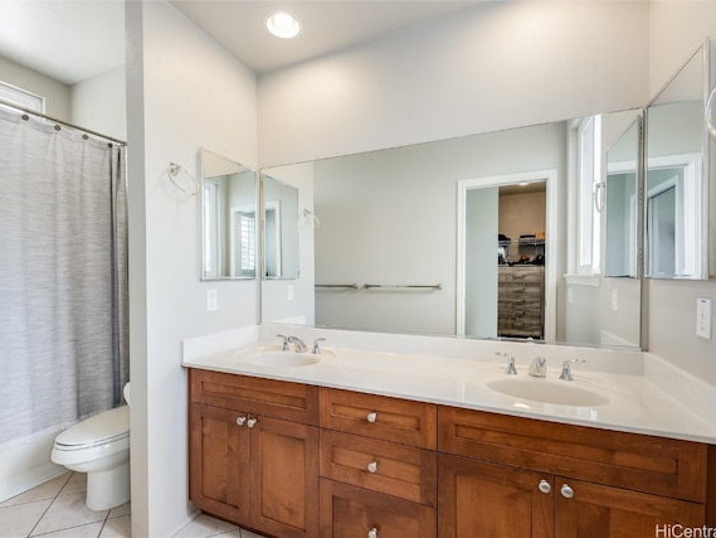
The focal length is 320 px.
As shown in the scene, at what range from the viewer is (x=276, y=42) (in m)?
1.88

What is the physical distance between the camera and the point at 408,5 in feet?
5.38

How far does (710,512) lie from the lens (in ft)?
2.97

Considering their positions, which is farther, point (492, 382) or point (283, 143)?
point (283, 143)

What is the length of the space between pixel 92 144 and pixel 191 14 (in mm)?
1128

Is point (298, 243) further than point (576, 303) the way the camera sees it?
Yes

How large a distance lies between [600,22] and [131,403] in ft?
9.09

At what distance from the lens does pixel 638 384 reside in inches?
51.2

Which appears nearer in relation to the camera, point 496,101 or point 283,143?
point 496,101

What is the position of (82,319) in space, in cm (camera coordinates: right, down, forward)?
(-179, 33, 209)

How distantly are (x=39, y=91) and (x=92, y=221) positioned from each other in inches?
48.1

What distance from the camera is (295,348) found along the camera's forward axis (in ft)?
6.36

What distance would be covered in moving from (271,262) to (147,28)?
1.33 m

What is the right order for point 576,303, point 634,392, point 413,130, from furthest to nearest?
point 413,130 > point 576,303 > point 634,392

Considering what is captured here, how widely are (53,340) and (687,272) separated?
10.1ft

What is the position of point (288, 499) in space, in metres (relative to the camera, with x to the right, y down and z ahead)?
(-0.31, 1.02, 1.44)

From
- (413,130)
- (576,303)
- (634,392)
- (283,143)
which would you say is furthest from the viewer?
(283,143)

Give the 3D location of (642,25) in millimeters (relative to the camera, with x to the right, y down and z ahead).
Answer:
(1198, -1025, 1377)

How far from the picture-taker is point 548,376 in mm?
1433

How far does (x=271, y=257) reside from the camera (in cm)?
218

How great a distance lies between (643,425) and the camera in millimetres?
956

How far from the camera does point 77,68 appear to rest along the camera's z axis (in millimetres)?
2383

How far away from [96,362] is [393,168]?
2311mm
